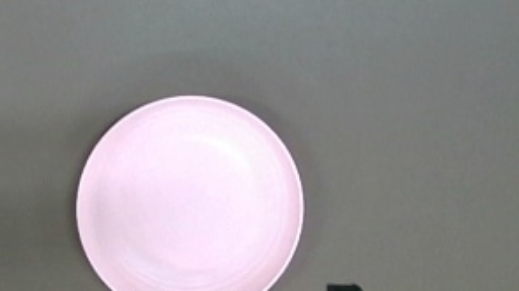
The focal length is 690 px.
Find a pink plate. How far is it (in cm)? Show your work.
Position in the image: (190, 188)
Edges: (89, 158), (289, 258)
Span in pixels = √((289 − 89)² + (258 − 158)²) = 224 px
Actual span ≈ 19.6 cm
Distance = focal length × actual span ÷ span in pixels = 690 × 19.6 ÷ 224 = 60.4 cm
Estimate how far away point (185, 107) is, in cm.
60.2
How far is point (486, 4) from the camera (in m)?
0.62
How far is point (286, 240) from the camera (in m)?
0.60
